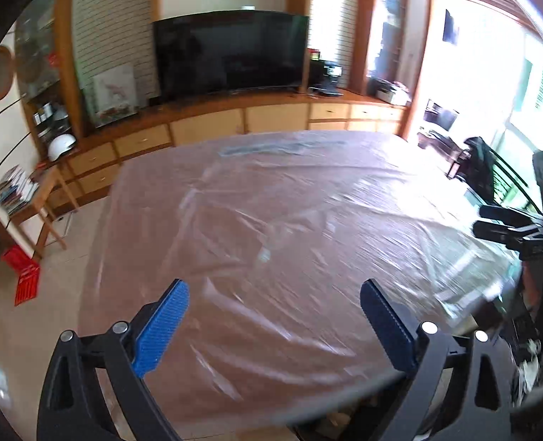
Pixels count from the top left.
1. How far off is the surface at (398, 323) from whoever took this picture (centimetres)?
6.8 cm
2. Answer this for the image: the surface at (292, 108) closer to the camera than the surface at (340, 237)? Answer yes or no.
No
3. Find the distance between the surface at (365, 60) and the surface at (387, 270). (in centimetres)
254.5 cm
4. Find how much deeper the surface at (365, 60) is than the surface at (425, 284) in this image. (in centimetres)
154.8 cm
5. Which is the more faraway one, the surface at (355, 178) or the surface at (387, 270)?
The surface at (355, 178)
